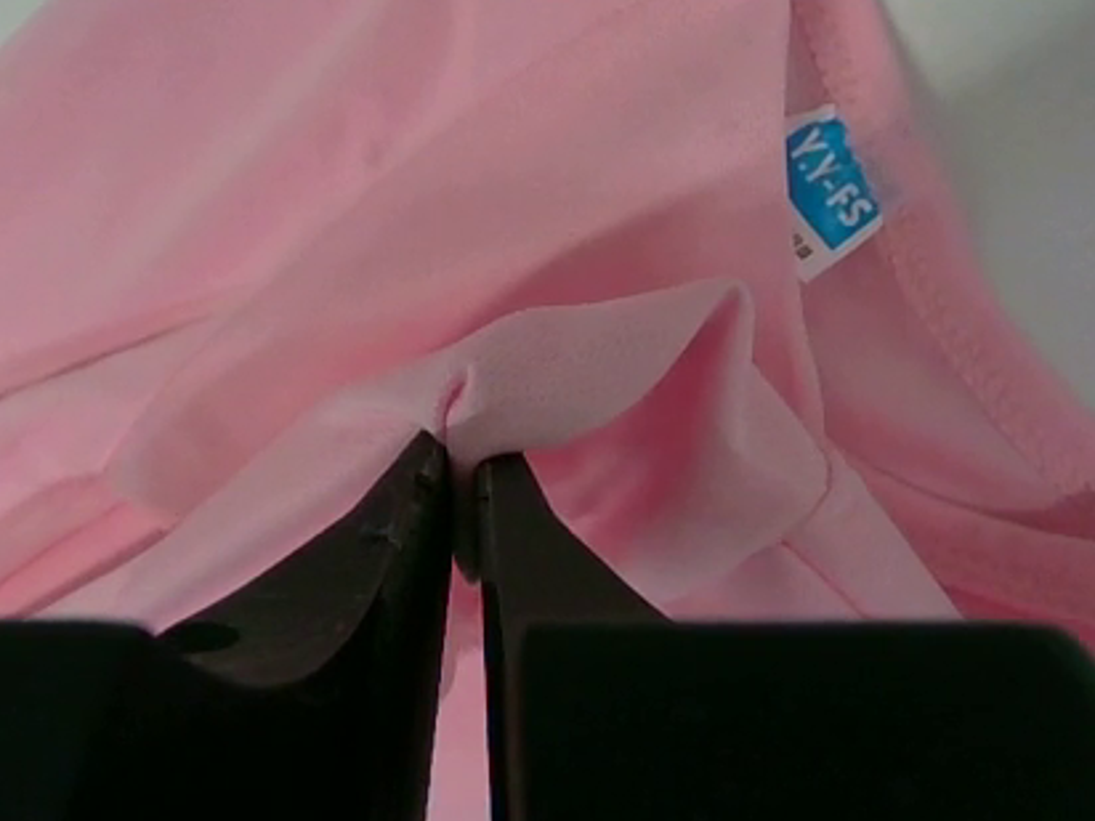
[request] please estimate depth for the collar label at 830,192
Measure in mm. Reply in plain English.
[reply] From where the picture was taken, the collar label at 830,192 is about 178 mm away.
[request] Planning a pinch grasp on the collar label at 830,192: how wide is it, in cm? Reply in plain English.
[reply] The physical width of the collar label at 830,192 comes out to 1.4 cm.
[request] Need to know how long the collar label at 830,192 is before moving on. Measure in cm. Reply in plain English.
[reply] The real-world length of the collar label at 830,192 comes to approximately 2.5 cm.
